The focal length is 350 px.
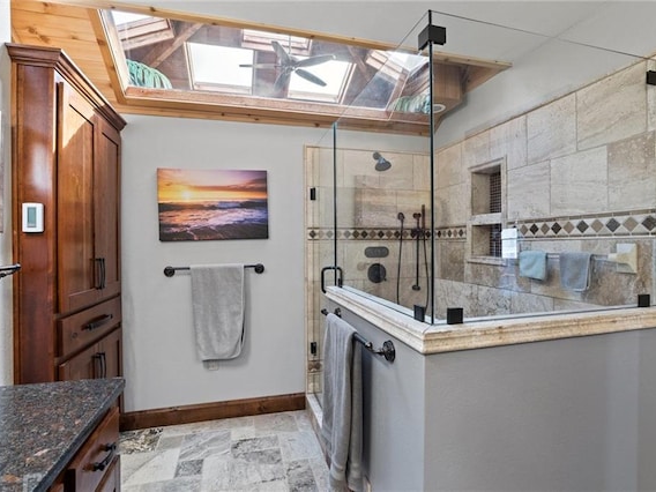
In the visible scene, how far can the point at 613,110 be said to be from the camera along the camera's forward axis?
5.06 ft

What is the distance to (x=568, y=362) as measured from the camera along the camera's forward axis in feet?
3.97

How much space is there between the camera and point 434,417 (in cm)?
106

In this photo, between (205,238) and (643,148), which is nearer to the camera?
(643,148)

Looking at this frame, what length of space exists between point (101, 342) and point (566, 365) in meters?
2.32

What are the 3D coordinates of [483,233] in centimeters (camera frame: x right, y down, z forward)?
(103, -8, 230)

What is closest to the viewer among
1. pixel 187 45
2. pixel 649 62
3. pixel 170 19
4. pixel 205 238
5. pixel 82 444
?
pixel 82 444

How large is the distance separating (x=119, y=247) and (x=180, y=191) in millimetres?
557

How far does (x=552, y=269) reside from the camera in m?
1.81

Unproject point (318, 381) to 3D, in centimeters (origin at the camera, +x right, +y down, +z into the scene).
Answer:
(-8, 106, 271)

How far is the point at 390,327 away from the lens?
125 centimetres

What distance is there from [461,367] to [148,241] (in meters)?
2.21

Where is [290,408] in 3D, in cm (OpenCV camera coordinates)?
(-29, 125, 267)

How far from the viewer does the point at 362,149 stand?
2499 millimetres

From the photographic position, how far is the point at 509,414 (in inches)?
44.8

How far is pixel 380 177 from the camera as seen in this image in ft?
8.15

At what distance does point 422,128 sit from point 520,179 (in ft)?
2.40

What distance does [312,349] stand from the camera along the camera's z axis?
271 cm

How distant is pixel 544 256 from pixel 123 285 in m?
2.66

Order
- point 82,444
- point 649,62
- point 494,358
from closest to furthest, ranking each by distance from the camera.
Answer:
point 82,444 < point 494,358 < point 649,62

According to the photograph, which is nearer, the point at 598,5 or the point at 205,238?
the point at 598,5

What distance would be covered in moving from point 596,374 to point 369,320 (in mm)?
836

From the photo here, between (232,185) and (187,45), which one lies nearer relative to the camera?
(187,45)
